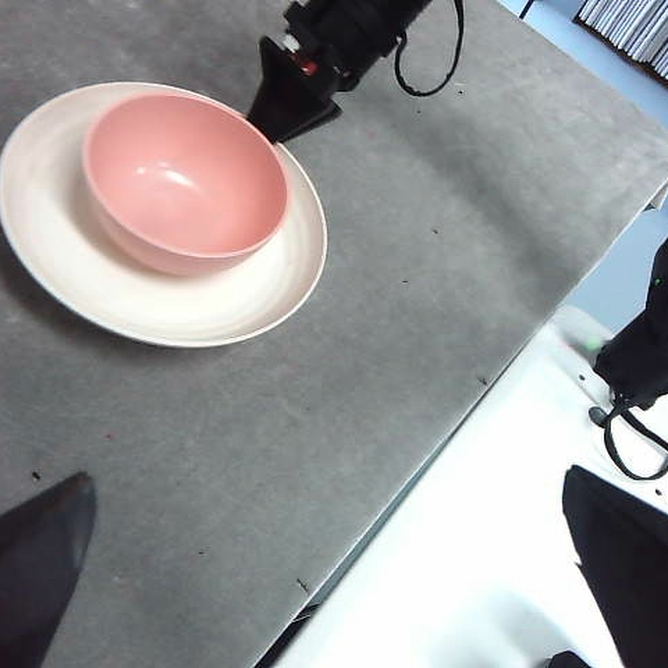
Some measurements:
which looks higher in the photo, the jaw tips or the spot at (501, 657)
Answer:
The jaw tips
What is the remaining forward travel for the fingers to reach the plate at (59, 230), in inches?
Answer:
About 12.3 inches
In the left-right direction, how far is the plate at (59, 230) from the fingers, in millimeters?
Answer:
Left by 182 millimeters
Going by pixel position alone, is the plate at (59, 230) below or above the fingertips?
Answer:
Above
